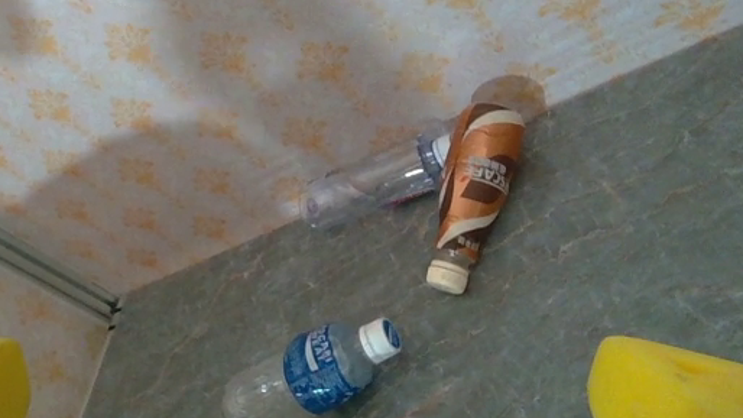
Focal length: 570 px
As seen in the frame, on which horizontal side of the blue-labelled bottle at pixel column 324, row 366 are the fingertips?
Left
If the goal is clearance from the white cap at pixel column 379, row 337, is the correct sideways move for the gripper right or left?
Left
